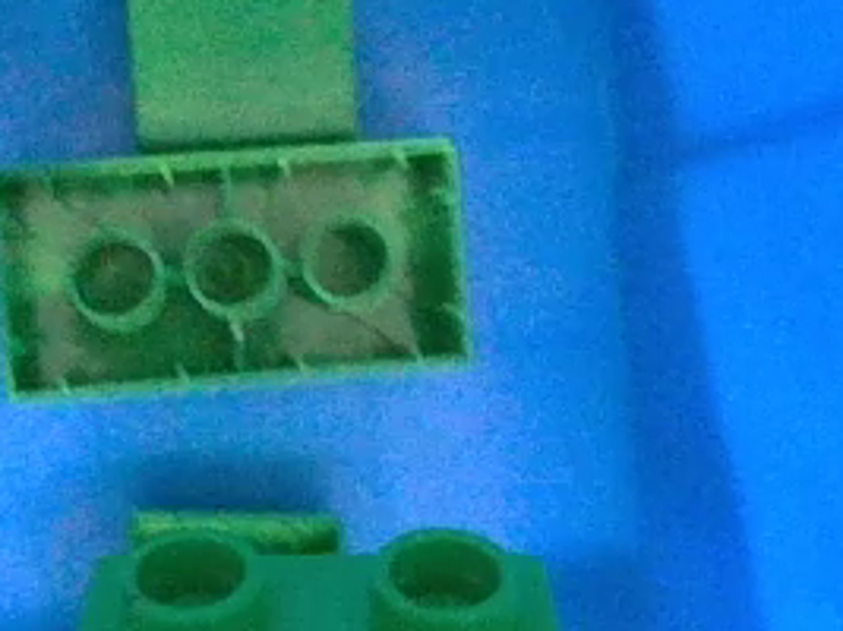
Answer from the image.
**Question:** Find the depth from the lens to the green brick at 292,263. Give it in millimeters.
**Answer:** 172 mm.

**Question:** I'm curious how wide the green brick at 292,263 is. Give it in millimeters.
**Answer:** 31 mm.

